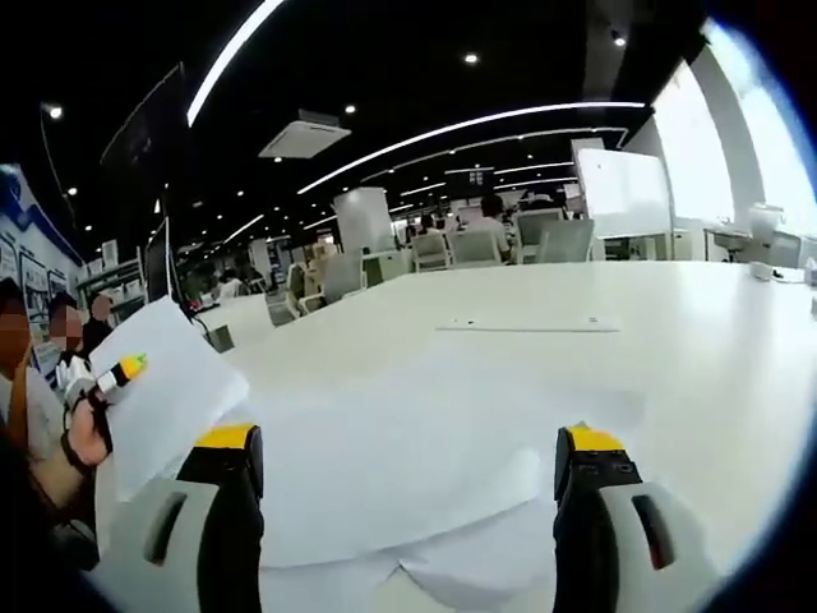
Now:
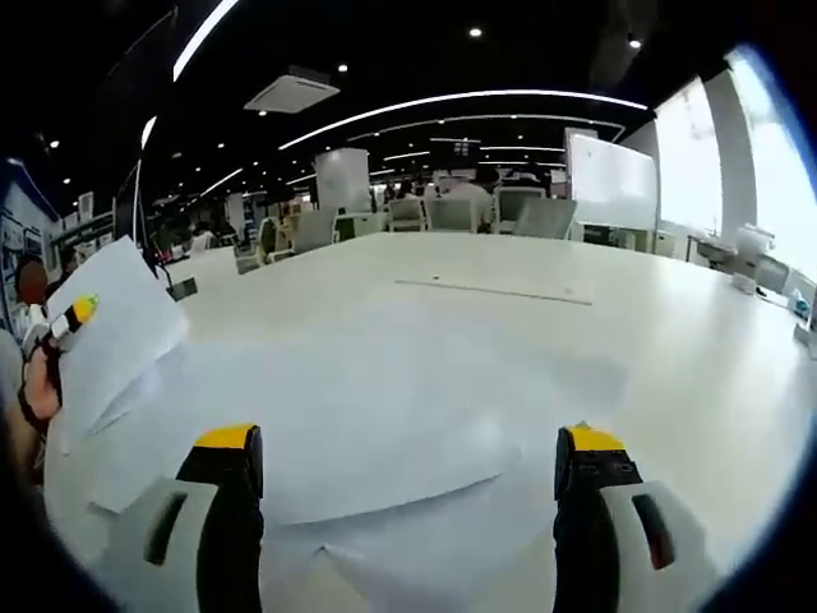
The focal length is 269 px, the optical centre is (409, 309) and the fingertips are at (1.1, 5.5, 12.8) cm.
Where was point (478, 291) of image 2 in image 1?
[510, 331]
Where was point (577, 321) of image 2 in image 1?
[604, 351]
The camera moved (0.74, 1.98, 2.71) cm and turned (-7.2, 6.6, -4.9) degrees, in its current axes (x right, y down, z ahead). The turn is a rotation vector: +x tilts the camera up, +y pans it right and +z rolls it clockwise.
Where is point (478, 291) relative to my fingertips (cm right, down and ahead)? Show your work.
Same point in image 1: (510, 331)
Lens distortion: too large to triangulate
Estimated depth ≈ 35.4 cm
Right of the camera ≈ 9.3 cm
Down from the camera ≈ -2.4 cm
Offset = (right, down, depth) - fingertips = (9.3, -2.4, 35.4) - (1.1, 5.5, 12.8) = (8.2, -7.9, 22.6) cm
Would the fingertips close on that exact spot? no
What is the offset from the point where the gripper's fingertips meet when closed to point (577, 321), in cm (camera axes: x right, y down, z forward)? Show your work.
Same point in image 1: (604, 351)
Lens distortion: too large to triangulate
Estimated depth ≈ 25.5 cm
Right of the camera ≈ 18.6 cm
Down from the camera ≈ 1.3 cm
Offset = (right, down, depth) - fingertips = (18.6, 1.3, 25.5) - (1.1, 5.5, 12.8) = (17.5, -4.2, 12.7) cm
Would the fingertips close on that exact spot? no
